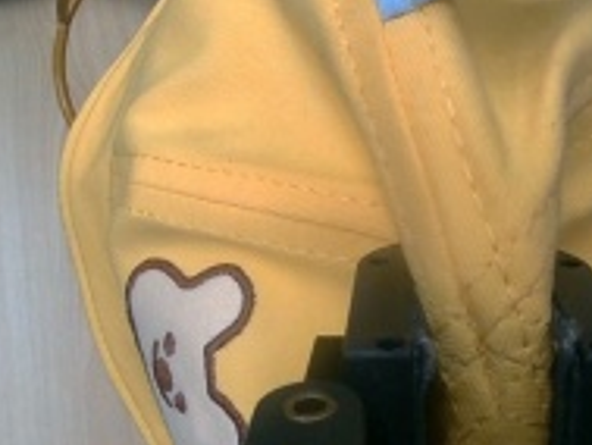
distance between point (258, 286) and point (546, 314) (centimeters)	5.4
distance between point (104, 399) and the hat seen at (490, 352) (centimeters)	35.6
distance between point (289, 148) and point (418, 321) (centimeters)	4.9
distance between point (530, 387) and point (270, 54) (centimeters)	7.3
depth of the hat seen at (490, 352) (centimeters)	8.4
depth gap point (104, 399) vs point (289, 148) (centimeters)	28.0
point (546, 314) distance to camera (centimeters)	8.5
